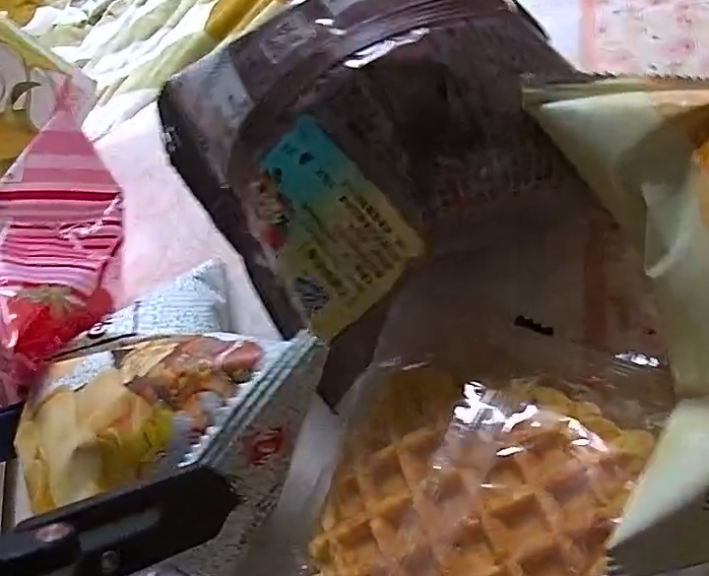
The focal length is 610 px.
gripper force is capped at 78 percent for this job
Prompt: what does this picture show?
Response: a close-up of several packaged snacks lying on patterned fabric, with part of a black gripper at the lower left.

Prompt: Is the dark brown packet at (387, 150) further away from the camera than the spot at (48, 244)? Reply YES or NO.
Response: NO

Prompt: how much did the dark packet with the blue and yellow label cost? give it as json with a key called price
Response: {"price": "can't tell from the photo"}

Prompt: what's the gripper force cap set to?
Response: the gripper force is capped at 78 percent.

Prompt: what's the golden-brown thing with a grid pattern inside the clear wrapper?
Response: a waffle

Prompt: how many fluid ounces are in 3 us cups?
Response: there are 24 us fluid ounces in 3 us cups.

